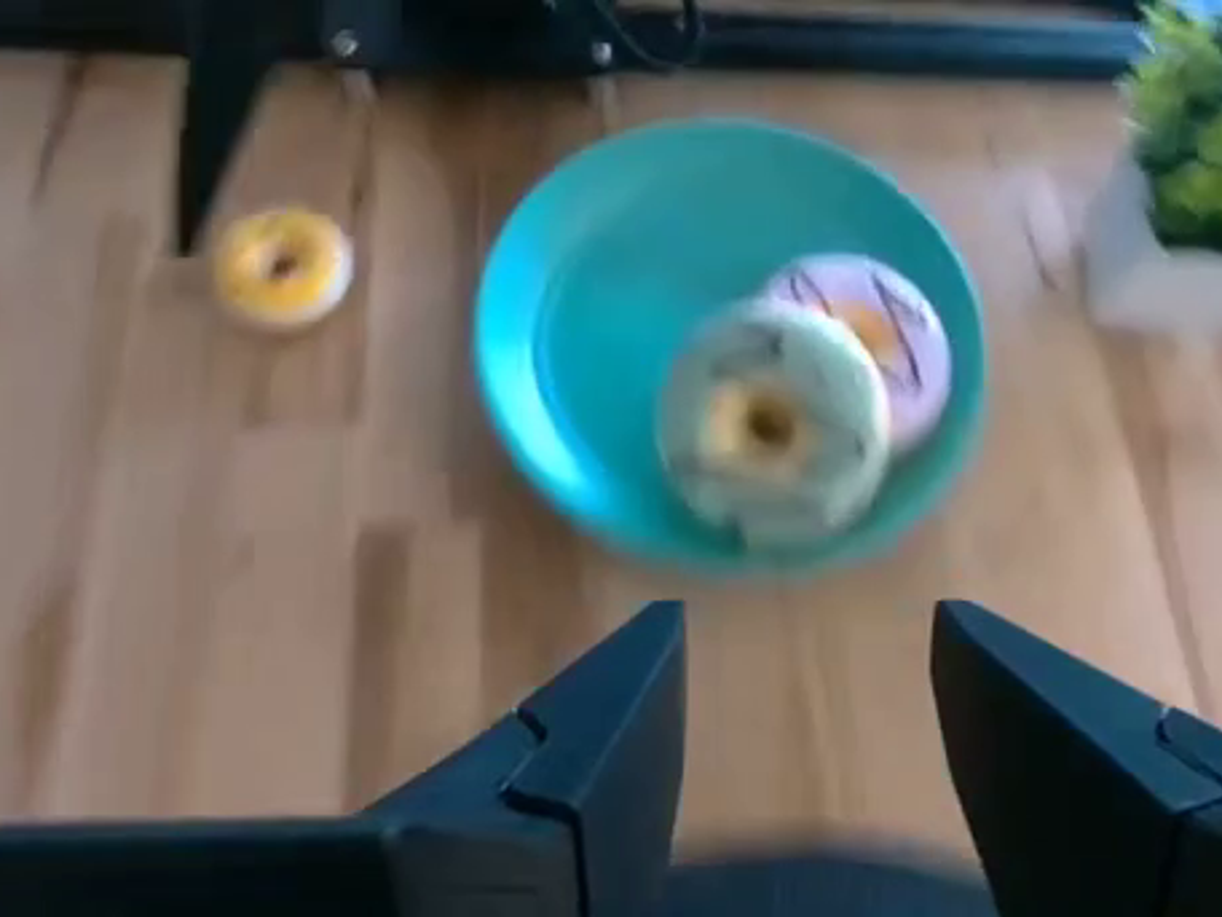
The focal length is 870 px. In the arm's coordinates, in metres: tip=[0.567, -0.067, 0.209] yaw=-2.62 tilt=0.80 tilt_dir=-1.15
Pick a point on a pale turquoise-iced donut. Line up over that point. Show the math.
Pale turquoise-iced donut: at (775, 430)
Where the gripper would land: (709, 796)
Gap right in the image ≈ 0.018 m
Gap up in the image ≈ 0.115 m
Image right, in the arm's axes = (cos(yaw), sin(yaw)) = (cos(-2.62), sin(-2.62)) = (-0.867, -0.498)
Image up, in the arm's axes = (-sin(yaw), cos(yaw)) = (0.498, -0.867)
Move = gap right * image right + gap up * image up = 0.018 * (-0.867, -0.498) + 0.115 * (0.498, -0.867) = (0.042, -0.109) m
Goal = tip + move = (0.567, -0.067) + (0.042, -0.109) = (0.609, -0.176) m
Length of the move = sqrt(0.042^2 + (-0.109)^2) = 0.117 m
Lined up before moving (within 0.02 m)? 0.117 >= 0.02, so no
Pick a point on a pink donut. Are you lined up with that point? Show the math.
Pink donut: at (848, 285)
Where the gripper would land: (709, 796)
Gap right in the image ≈ 0.048 m
Gap up in the image ≈ 0.184 m
Image right, in the arm's axes = (cos(yaw), sin(yaw)) = (cos(-2.62), sin(-2.62)) = (-0.867, -0.498)
Image up, in the arm's axes = (-sin(yaw), cos(yaw)) = (0.498, -0.867)
Move = gap right * image right + gap up * image up = 0.048 * (-0.867, -0.498) + 0.184 * (0.498, -0.867) = (0.050, -0.183) m
Goal = tip + move = (0.567, -0.067) + (0.050, -0.183) = (0.617, -0.250) m
Length of the move = sqrt(0.050^2 + (-0.183)^2) = 0.190 m
Lined up (within 0.02 m)? 0.190 >= 0.02, so no
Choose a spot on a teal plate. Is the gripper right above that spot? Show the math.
Teal plate: at (652, 231)
Where the gripper would land: (709, 796)
Gap right in the image ≈ -0.030 m
Gap up in the image ≈ 0.221 m
Image right, in the arm's axes = (cos(yaw), sin(yaw)) = (cos(-2.62), sin(-2.62)) = (-0.867, -0.498)
Image up, in the arm's axes = (-sin(yaw), cos(yaw)) = (0.498, -0.867)
Move = gap right * image right + gap up * image up = -0.030 * (-0.867, -0.498) + 0.221 * (0.498, -0.867) = (0.136, -0.177) m
Goal = tip + move = (0.567, -0.067) + (0.136, -0.177) = (0.703, -0.244) m
Length of the move = sqrt(0.136^2 + (-0.177)^2) = 0.223 m
Lined up (within 0.02 m)? 0.223 >= 0.02, so no
